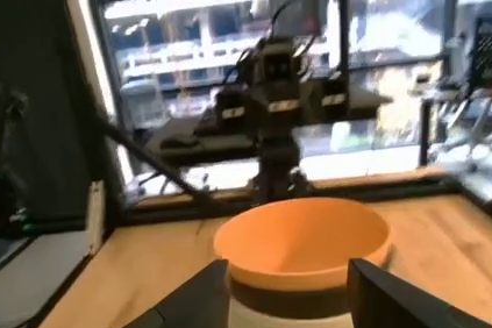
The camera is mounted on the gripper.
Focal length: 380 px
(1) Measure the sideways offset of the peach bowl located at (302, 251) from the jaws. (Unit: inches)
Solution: Right: 1.4 inches
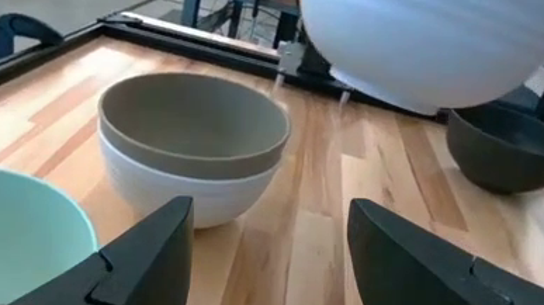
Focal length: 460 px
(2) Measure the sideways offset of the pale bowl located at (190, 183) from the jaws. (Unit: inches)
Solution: Left: 1.7 inches
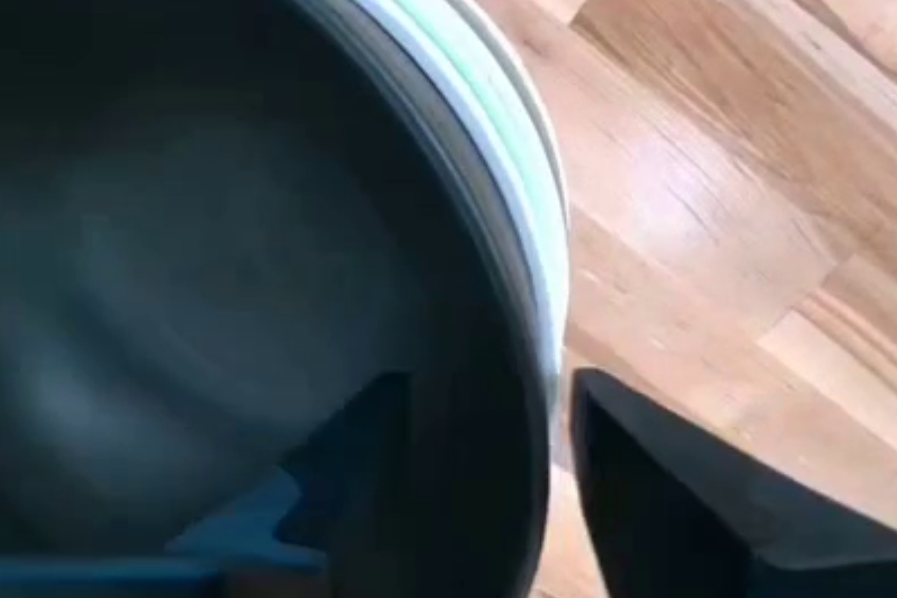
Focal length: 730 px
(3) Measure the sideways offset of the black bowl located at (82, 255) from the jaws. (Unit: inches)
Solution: Left: 3.2 inches
